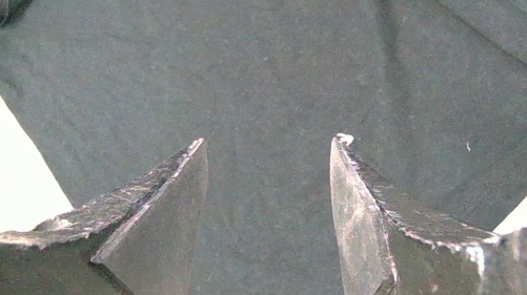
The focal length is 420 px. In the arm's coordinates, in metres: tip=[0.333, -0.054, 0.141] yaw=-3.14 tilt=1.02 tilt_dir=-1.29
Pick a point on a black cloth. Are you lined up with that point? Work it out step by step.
Black cloth: pixel (263, 2)
Spot straight below the gripper: (359, 144)
Error right in the picture ≈ -0.069 m
Error up in the picture ≈ 0.102 m
Picture right, in the arm's axes = (cos(yaw), sin(yaw)) = (cos(-3.14), sin(-3.14)) = (-1.000, -0.002)
Picture up, in the arm's axes = (-sin(yaw), cos(yaw)) = (0.002, -1.000)
Move = error right × picture right + error up × picture up = -0.069 × (-1.000, -0.002) + 0.102 × (0.002, -1.000) = (0.069, -0.102) m
Target = tip + move = (0.333, -0.054) + (0.069, -0.102) = (0.402, -0.156) m
Length of the move = √(0.069² + (-0.102)²) = 0.123 m
Lined up (within 0.02 m)? 0.123 ≥ 0.02, so no
